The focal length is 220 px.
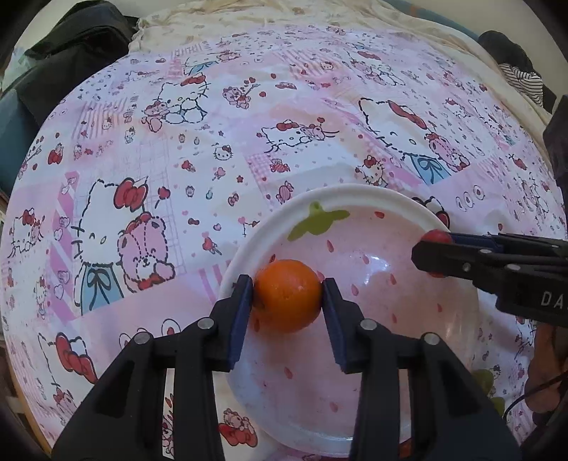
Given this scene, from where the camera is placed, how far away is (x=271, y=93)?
23.6 cm

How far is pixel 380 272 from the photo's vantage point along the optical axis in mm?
157

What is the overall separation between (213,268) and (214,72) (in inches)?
11.55

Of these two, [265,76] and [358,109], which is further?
[265,76]

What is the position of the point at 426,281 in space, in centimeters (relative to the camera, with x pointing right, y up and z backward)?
(11.7, -4.5, -15.0)

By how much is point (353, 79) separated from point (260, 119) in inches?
6.28

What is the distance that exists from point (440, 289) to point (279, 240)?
0.463 ft

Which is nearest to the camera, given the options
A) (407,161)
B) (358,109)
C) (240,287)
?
(240,287)

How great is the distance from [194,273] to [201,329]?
66mm

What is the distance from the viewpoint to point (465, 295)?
0.420ft

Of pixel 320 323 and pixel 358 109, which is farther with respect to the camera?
pixel 358 109

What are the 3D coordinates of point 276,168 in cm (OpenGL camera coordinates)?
(-0.7, 4.7, -17.1)

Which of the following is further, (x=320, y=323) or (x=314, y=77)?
(x=314, y=77)

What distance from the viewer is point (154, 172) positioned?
17.0cm

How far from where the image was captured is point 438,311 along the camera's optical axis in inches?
5.47

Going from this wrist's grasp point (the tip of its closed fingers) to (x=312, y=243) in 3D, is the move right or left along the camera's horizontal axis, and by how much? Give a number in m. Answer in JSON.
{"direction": "right", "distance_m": 0.020}

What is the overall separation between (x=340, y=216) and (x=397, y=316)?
3.57 inches

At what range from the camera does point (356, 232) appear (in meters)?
0.165

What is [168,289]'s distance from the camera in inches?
4.84

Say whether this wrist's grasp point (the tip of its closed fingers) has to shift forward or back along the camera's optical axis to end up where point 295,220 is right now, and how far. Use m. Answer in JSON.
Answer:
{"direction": "forward", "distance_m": 0.022}

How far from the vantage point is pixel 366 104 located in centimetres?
22.6

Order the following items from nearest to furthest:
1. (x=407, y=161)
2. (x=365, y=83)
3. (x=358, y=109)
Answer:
(x=407, y=161) → (x=358, y=109) → (x=365, y=83)

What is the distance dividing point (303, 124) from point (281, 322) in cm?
19.2

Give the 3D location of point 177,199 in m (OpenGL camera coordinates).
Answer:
(-0.086, 0.023, -0.158)

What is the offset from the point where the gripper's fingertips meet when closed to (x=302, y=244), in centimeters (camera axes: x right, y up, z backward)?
(1.2, 2.3, -2.5)

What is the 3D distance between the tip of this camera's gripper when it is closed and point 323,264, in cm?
3.9

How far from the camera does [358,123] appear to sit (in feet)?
0.673
